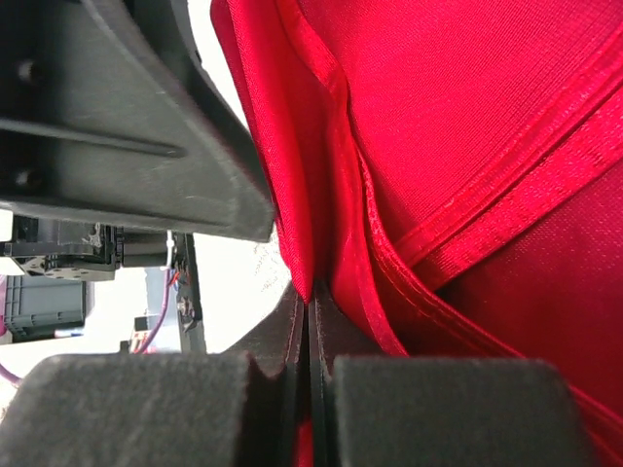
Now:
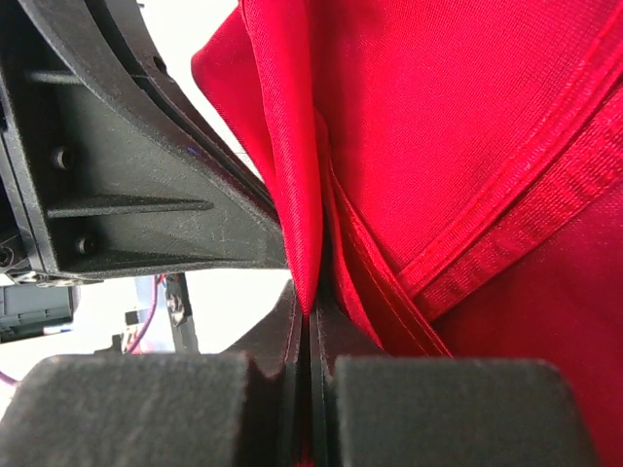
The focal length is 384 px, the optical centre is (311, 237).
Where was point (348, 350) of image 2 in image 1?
on the gripper
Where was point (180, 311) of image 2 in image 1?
[190, 315]
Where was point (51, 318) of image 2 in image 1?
[63, 321]
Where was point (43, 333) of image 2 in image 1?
[54, 336]
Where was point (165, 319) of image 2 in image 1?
[175, 324]
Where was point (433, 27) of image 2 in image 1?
out of view
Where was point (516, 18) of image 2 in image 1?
out of view
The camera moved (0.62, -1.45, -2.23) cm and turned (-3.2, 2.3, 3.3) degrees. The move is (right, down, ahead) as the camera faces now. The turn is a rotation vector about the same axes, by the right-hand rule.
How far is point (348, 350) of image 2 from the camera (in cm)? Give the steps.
In image 1: it moves with the camera, so can't triangulate
Depth by eye ≈ 8.0 cm
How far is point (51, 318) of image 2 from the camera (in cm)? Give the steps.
In image 1: (63, 321)
Lens distortion: small
With the camera's turn undone = (63, 321) rotated by (3.2, -2.3, -3.3) degrees = (48, 315)
Shift in x = 48 - 51 = -3 px, too small to triangulate
Depth by eye ≈ 201.1 cm
